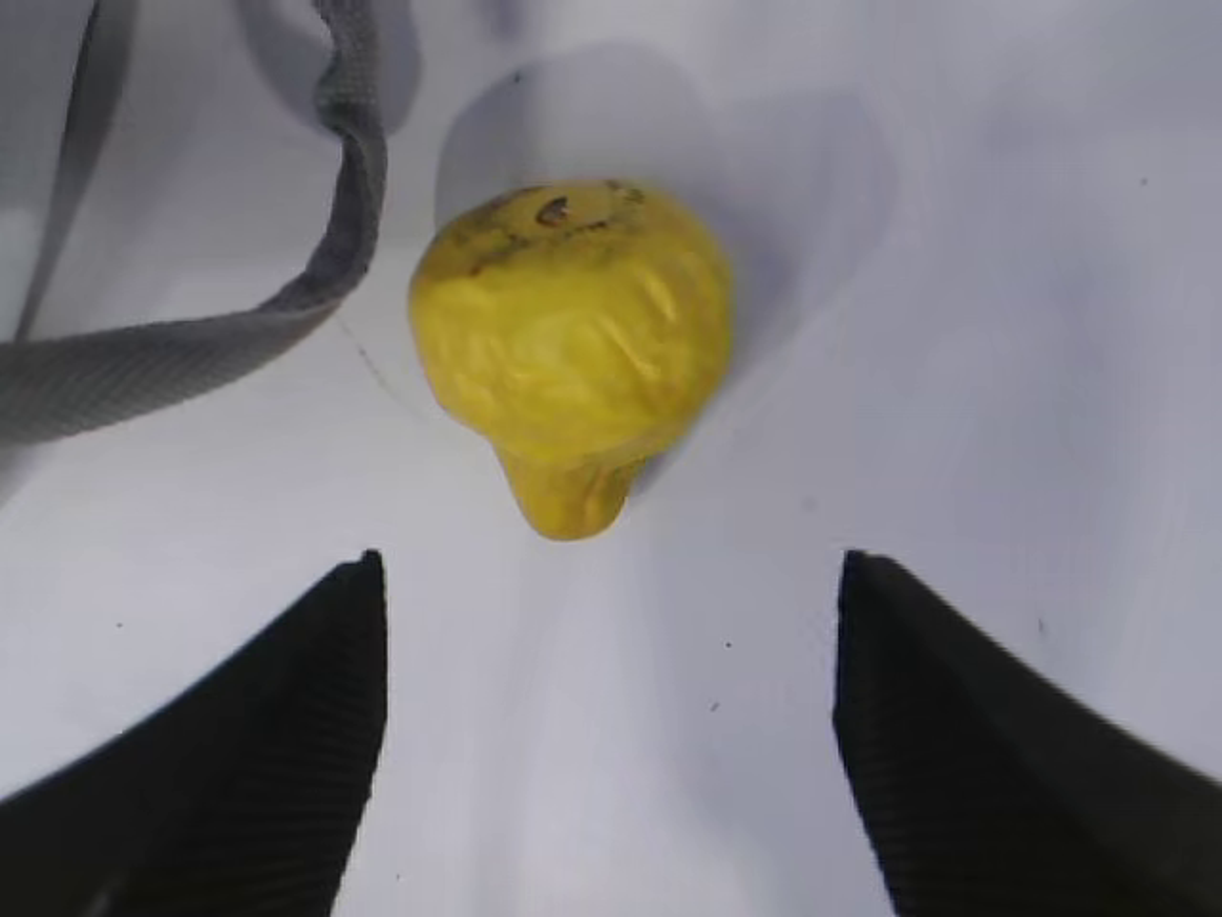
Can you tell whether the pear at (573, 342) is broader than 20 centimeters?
No
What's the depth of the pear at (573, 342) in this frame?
18.8 centimeters
